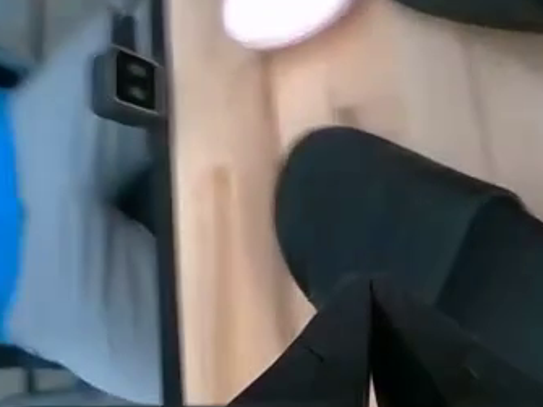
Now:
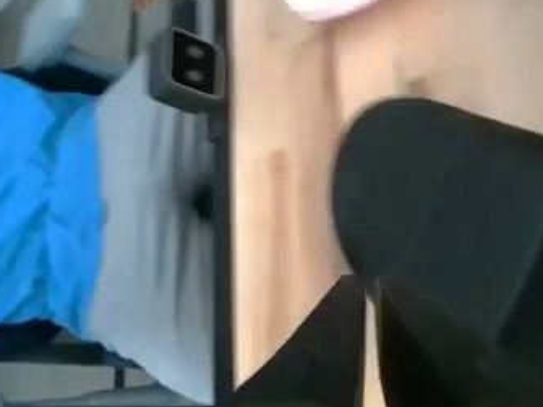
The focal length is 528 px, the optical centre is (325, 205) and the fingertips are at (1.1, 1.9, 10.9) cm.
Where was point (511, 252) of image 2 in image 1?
[433, 267]
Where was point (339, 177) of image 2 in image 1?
[281, 197]
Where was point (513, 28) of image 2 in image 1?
[427, 70]
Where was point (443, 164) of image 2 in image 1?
[375, 192]
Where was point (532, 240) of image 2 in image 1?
[449, 258]
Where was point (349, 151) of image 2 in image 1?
[290, 174]
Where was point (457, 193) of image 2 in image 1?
[388, 217]
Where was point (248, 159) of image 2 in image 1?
[190, 173]
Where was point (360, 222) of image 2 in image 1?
[304, 240]
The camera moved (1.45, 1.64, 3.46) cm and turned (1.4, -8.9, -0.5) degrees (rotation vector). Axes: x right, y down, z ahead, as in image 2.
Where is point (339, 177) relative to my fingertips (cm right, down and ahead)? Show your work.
Match in image 1: (281, 197)
Lens distortion: small
Corrected for the turn = (281, 197) rotated by (-1.4, 8.9, 0.5) degrees = (363, 210)
Shift in y = 210 - 177 = 33 px
Pixels from centre = 210 - 205 = 5 px
Depth = (focal length * move down - pixels from centre * move ahead) / shift = (528 * 1.64 - 5 * 3.46) / 33 = (865.92 - 17.3) / 33 = 848.62 / 33 = 25.7 cm
Right of the camera = (x - centre x) * depth / focal length = (339 - 325) * 25.7 / 528 = 0.7 cm
Down from the camera = (y - centre y) * depth / focal length = (177 - 205) * 25.7 / 528 = -1.4 cm
Offset = (right, down, depth) - fingertips = (0.7, -1.4, 25.7) - (1.1, 1.9, 10.9) = (-0.4, -3.3, 14.8) cm
Would the fingertips close on that exact spot? no
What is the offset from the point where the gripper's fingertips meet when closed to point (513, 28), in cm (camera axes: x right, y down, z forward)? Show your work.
Match in image 1: (427, 70)
Lens distortion: small
Corrected for the turn = (427, 70) rotated by (-1.4, 8.9, 0.5) degrees = (516, 79)
Shift in y = 79 - 28 = 51 px
Pixels from centre = 79 - 205 = -126 px
Depth = (focal length * move down - pixels from centre * move ahead) / shift = (528 * 1.64 - (-126) * 3.46) / 51 = (865.92 - (-435.96)) / 51 = 1301.88 / 51 = 25.5 cm
Right of the camera = (x - centre x) * depth / focal length = (513 - 325) * 25.5 / 528 = 9.1 cm
Down from the camera = (y - centre y) * depth / focal length = (28 - 205) * 25.5 / 528 = -8.5 cm
Offset = (right, down, depth) - fingertips = (9.1, -8.5, 25.5) - (1.1, 1.9, 10.9) = (8.0, -10.4, 14.6) cm
Would the fingertips close on that exact spot? no
